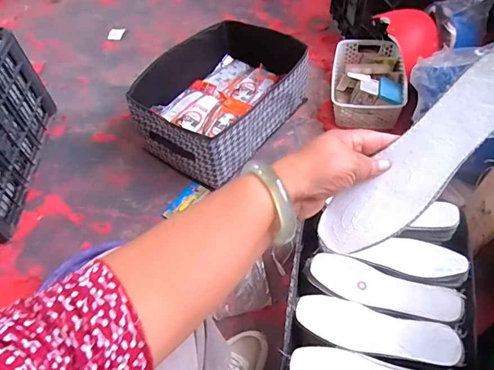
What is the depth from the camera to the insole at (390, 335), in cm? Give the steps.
Edges: (295, 311), (464, 354)
Physical size across the view ≈ 26.1 cm
Size in the image = √((464 − 295)² + (354 − 311)²) = 174 px
Focal length ≈ 400 px
Distance from the camera = focal length × physical size ÷ size in the image = 400 × 26.1 ÷ 174 = 60.0 cm
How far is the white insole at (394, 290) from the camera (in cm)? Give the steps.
Edges: (310, 266), (464, 313)
Physical size across the view ≈ 25.7 cm
Size in the image = √((464 − 310)² + (313 − 266)²) = 161 px
Distance from the camera = focal length × physical size ÷ size in the image = 400 × 25.7 ÷ 161 = 63.9 cm
